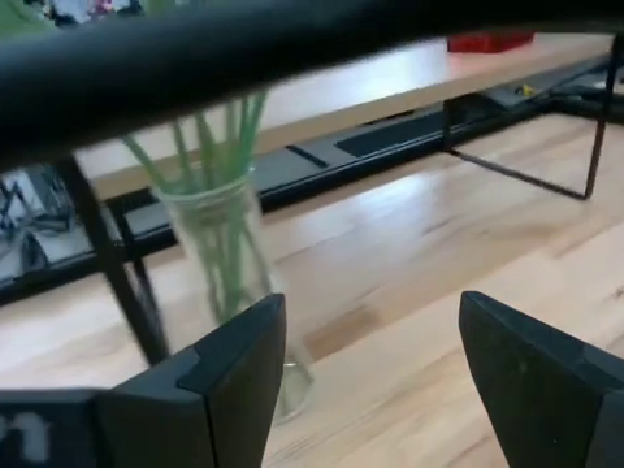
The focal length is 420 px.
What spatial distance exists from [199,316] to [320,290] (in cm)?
9.8

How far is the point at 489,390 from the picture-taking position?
0.087 meters

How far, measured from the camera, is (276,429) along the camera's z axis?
0.239 meters

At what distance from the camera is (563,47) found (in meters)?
0.316

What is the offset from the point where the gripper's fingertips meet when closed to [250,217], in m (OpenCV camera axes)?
(-0.046, -0.028, 0.092)

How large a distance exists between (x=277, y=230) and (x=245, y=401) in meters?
0.369

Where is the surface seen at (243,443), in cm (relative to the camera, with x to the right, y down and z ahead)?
(-1.2, 3.7, 7.4)

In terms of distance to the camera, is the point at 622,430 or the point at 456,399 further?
the point at 456,399

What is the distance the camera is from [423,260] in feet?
1.168

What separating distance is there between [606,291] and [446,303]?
0.373 feet

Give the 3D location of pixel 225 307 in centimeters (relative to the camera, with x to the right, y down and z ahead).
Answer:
(-4.3, 3.7, 21.2)

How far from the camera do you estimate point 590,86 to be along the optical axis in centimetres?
64.3

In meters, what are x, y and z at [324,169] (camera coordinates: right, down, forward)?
(0.016, -0.079, 0.522)

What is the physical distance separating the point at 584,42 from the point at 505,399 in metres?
0.349

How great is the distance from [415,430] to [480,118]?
50.5 centimetres

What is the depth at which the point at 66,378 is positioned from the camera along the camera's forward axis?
303 mm

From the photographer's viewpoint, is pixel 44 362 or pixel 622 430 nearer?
pixel 622 430

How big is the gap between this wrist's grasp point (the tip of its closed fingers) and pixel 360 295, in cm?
22.3

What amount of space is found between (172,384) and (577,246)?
1.202 ft

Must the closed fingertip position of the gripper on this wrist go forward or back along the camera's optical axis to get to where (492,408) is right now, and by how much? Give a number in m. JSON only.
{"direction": "back", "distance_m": 0.022}

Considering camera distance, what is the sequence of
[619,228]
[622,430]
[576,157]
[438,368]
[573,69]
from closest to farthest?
[622,430] → [438,368] → [573,69] → [619,228] → [576,157]

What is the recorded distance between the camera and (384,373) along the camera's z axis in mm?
260

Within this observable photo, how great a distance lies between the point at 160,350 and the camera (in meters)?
0.244

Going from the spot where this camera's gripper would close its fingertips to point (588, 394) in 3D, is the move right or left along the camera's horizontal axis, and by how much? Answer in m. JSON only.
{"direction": "right", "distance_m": 0.023}

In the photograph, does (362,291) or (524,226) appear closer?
(362,291)

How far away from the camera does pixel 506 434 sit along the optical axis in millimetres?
81

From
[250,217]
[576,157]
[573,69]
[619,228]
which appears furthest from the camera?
[576,157]
